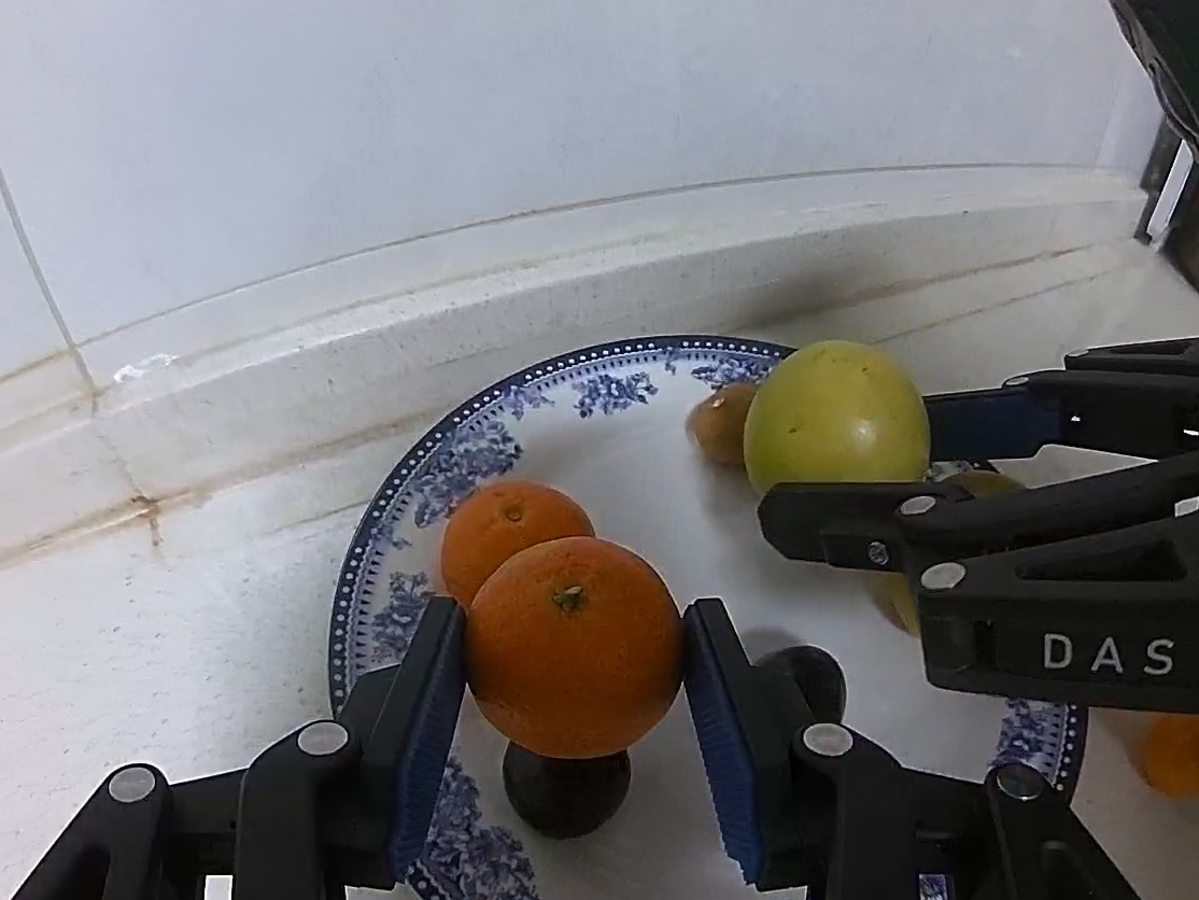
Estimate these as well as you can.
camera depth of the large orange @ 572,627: 10.2 centimeters
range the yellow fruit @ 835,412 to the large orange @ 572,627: 8.2 centimeters
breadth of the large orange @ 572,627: 3.6 centimeters
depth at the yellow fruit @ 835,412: 14.4 centimeters
